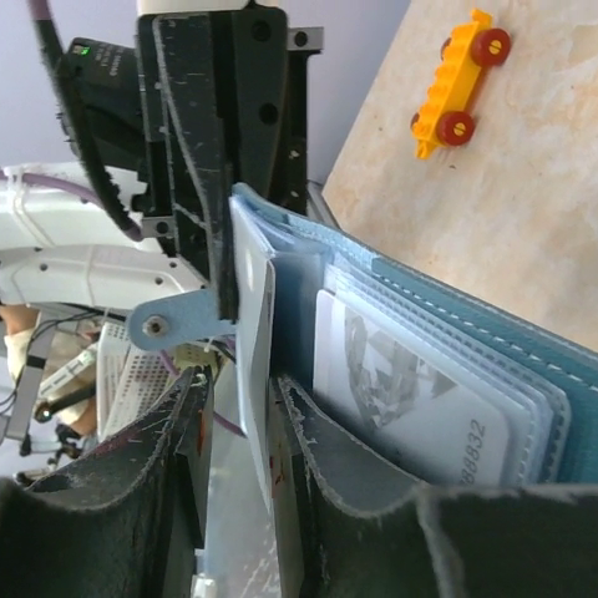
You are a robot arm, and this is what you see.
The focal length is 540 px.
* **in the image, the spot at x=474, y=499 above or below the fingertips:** below
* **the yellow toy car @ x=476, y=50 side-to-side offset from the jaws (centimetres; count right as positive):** +18.2
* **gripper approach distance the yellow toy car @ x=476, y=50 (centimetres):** 34.0
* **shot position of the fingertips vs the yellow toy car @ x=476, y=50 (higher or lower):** lower
